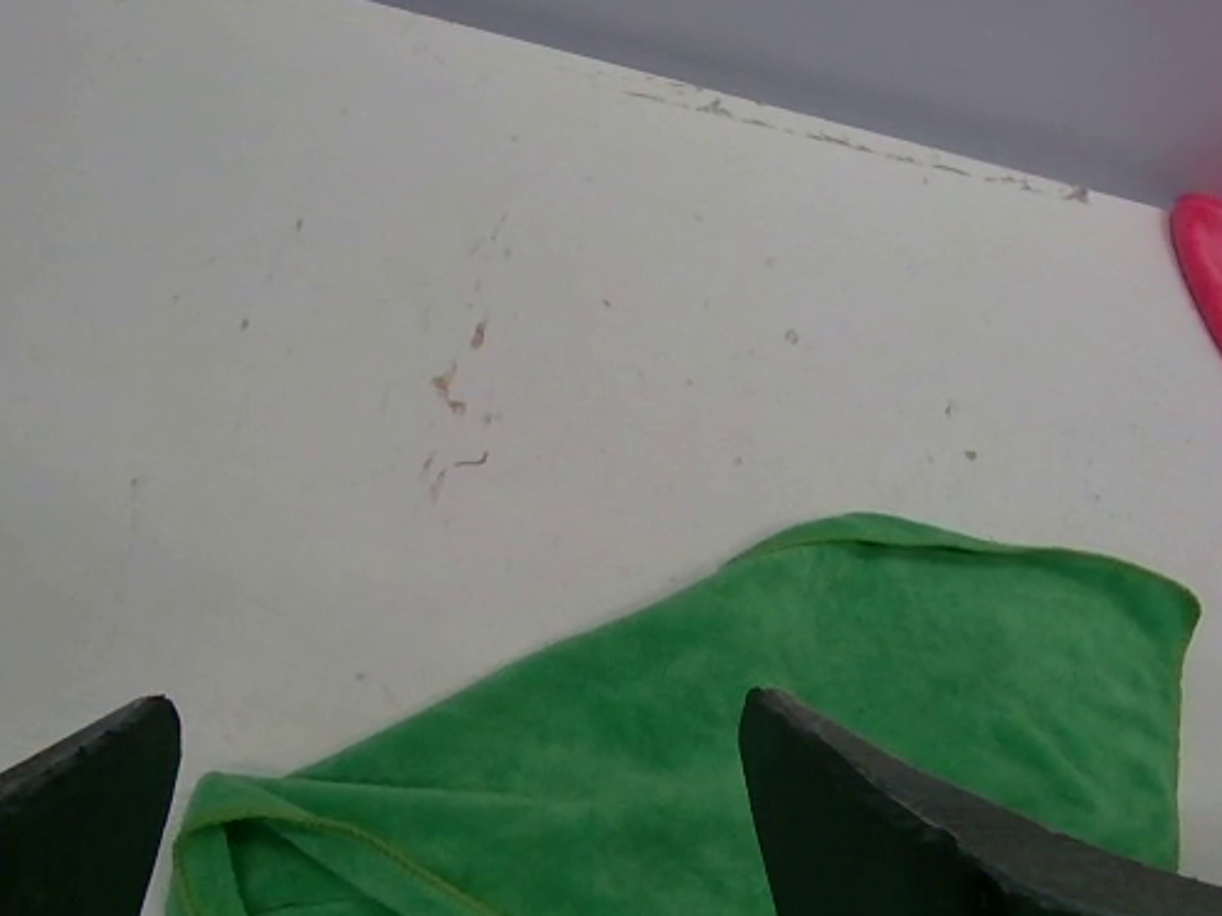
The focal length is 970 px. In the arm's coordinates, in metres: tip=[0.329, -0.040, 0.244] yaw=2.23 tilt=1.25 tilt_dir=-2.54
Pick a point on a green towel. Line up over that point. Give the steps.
Green towel: pixel (517, 880)
Spot straight below the gripper: (382, 846)
Gap right in the image ≈ 0.048 m
Gap up in the image ≈ -0.011 m
Image right, in the arm's axes = (cos(yaw), sin(yaw)) = (cos(2.23), sin(2.23)) = (-0.612, 0.790)
Image up, in the arm's axes = (-sin(yaw), cos(yaw)) = (-0.790, -0.612)
Move = gap right * image right + gap up * image up = 0.048 * (-0.612, 0.790) + (-0.011) * (-0.790, -0.612) = (-0.021, 0.045) m
Goal = tip + move = (0.329, -0.040) + (-0.021, 0.045) = (0.308, 0.005) m
Distance to move = sqrt((-0.021)^2 + 0.045^2) = 0.050 m
Lined up already (within 0.02 m)? 0.050 >= 0.02, so no
